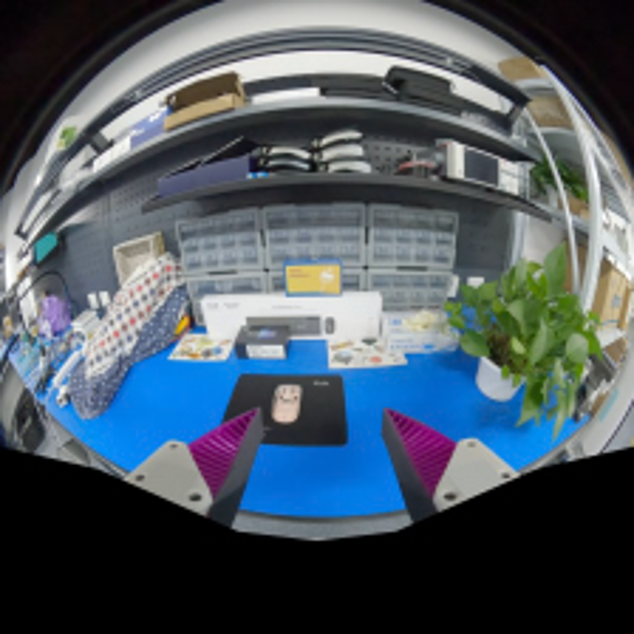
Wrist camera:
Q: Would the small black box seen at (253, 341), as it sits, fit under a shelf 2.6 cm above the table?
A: No.
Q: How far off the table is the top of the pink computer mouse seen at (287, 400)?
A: 2.4 cm.
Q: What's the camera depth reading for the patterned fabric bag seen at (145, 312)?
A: 65.8 cm.
